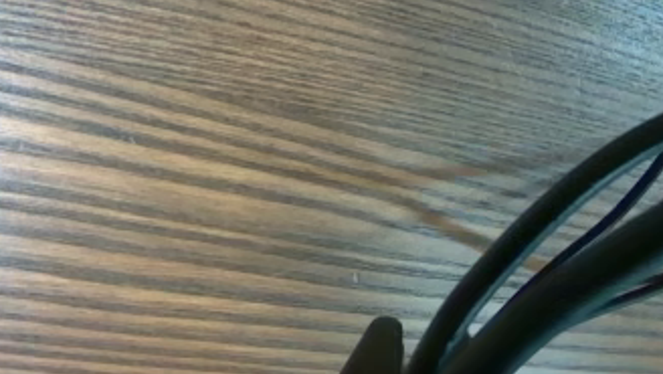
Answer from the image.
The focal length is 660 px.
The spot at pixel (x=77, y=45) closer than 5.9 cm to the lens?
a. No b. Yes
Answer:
a.
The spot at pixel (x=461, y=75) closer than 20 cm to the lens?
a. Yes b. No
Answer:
a.
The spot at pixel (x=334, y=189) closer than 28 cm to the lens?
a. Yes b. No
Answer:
a.
